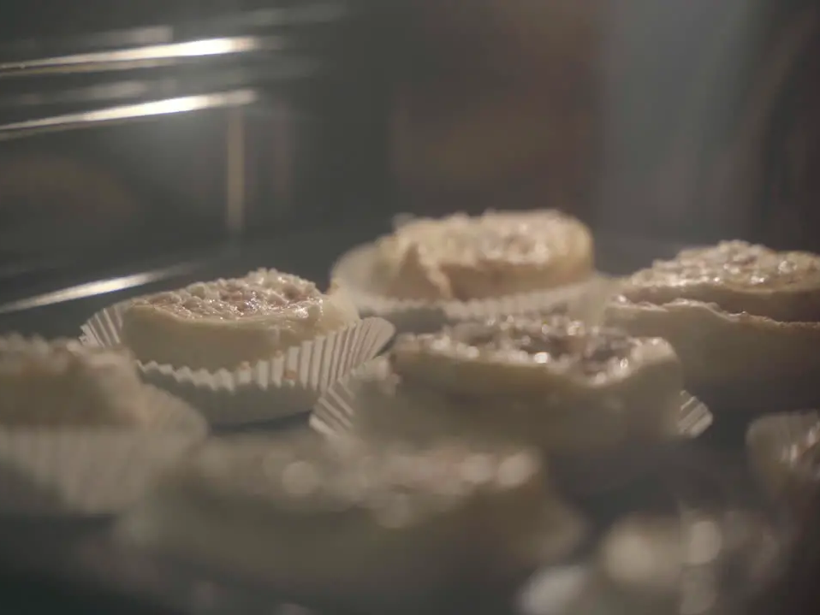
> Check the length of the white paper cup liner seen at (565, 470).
76 mm
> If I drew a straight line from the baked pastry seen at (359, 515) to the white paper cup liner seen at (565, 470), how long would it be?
52 mm
